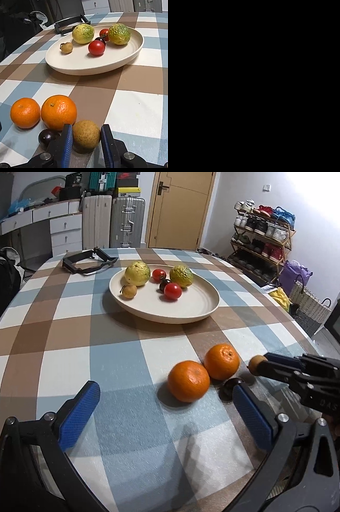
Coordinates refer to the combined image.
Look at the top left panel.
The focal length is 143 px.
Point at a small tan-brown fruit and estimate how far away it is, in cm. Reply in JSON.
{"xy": [86, 136], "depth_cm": 12.3}
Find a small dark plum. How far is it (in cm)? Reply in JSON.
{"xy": [47, 137], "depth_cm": 14.6}
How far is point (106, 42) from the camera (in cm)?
32.1
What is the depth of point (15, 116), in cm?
16.9
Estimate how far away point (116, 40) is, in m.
0.273
